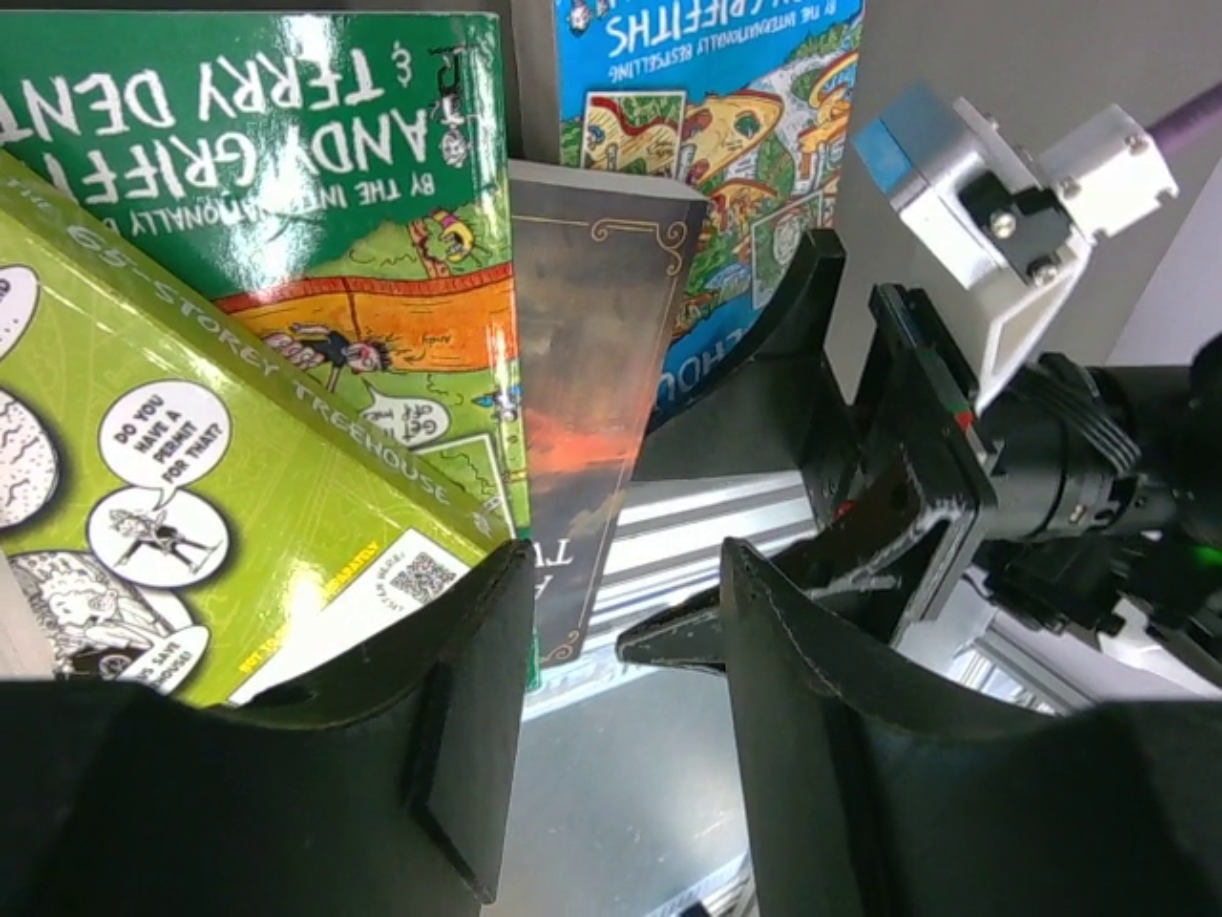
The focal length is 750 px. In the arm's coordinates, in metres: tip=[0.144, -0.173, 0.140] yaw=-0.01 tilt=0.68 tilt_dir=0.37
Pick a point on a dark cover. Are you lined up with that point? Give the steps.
Dark cover: at (600, 253)
Going straight down, the gripper lands at: (467, 407)
Offset right in the image: about 0.056 m
Offset up in the image: about 0.024 m
Image right, in the arm's axes = (cos(yaw), sin(yaw)) = (cos(-0.01), sin(-0.01)) = (1.000, -0.010)
Image up, in the arm's axes = (-sin(yaw), cos(yaw)) = (0.010, 1.000)
Move = offset right * image right + offset up * image up = 0.056 * (1.000, -0.010) + 0.024 * (0.010, 1.000) = (0.056, 0.023) m
Goal = tip + move = (0.144, -0.173) + (0.056, 0.023) = (0.200, -0.150) m
Distance to move = sqrt(0.056^2 + 0.023^2) = 0.061 m
Lined up (within 0.02 m)? 0.061 >= 0.02, so no
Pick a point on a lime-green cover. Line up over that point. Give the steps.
Lime-green cover: at (197, 501)
Going straight down, the gripper lands at: (467, 407)
Offset right in the image: about -0.065 m
Offset up in the image: about 0.003 m
Image right, in the arm's axes = (cos(yaw), sin(yaw)) = (cos(-0.01), sin(-0.01)) = (1.000, -0.010)
Image up, in the arm's axes = (-sin(yaw), cos(yaw)) = (0.010, 1.000)
Move = offset right * image right + offset up * image up = -0.065 * (1.000, -0.010) + 0.003 * (0.010, 1.000) = (-0.065, 0.004) m
Goal = tip + move = (0.144, -0.173) + (-0.065, 0.004) = (0.079, -0.169) m
Distance to move = sqrt((-0.065)^2 + 0.004^2) = 0.065 m
Lined up already (within 0.02 m)? 0.065 >= 0.02, so no
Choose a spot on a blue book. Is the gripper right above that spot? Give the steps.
Blue book: at (722, 96)
Going straight down, the gripper lands at: (467, 407)
Offset right in the image: about 0.118 m
Offset up in the image: about 0.055 m
Image right, in the arm's axes = (cos(yaw), sin(yaw)) = (cos(-0.01), sin(-0.01)) = (1.000, -0.010)
Image up, in the arm's axes = (-sin(yaw), cos(yaw)) = (0.010, 1.000)
Move = offset right * image right + offset up * image up = 0.118 * (1.000, -0.010) + 0.055 * (0.010, 1.000) = (0.119, 0.054) m
Goal = tip + move = (0.144, -0.173) + (0.119, 0.054) = (0.263, -0.119) m
Distance to move = sqrt(0.119^2 + 0.054^2) = 0.131 m
Lined up (within 0.02 m)? 0.131 >= 0.02, so no
